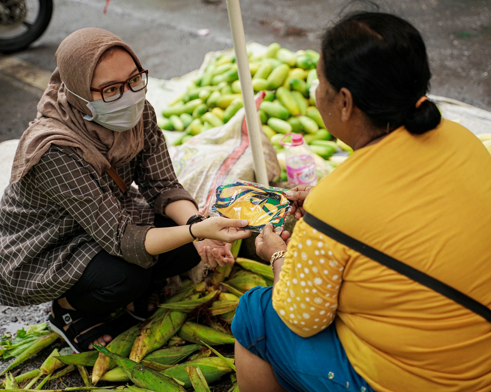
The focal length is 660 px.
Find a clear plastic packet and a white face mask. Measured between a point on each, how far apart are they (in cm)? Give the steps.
Clear plastic packet: pixel (250, 203), depth ≈ 148.0 cm
White face mask: pixel (117, 110), depth ≈ 152.1 cm
Difference across the image ≈ 37.7 cm
Depth difference = 152.1 − 148.0 = 4.1 cm
Straight-line distance = √(difference across the image² + depth difference²) = √(37.7² + 4.1²) = 37.9 cm
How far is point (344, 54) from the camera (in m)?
1.127
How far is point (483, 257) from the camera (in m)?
1.127
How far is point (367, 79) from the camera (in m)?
1.112
